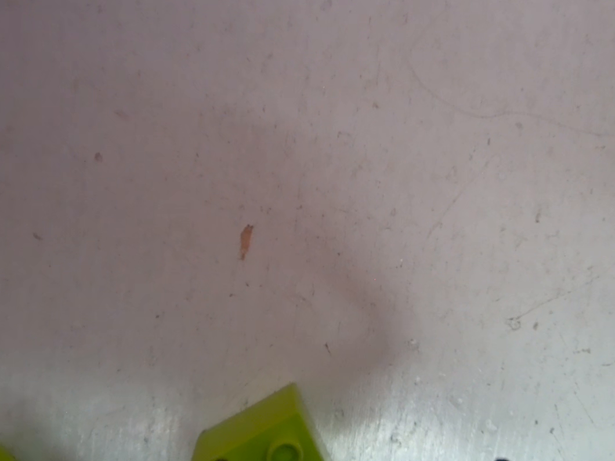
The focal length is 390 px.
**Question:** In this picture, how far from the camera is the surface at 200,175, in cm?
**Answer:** 11.8 cm or so.

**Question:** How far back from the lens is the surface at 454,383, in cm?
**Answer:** Depth: 12.6 cm.

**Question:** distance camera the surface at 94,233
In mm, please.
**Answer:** That's 116 mm.

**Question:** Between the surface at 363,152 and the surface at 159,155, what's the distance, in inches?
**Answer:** Looks like 2.3 in.

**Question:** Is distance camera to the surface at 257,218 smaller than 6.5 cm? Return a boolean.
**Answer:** False

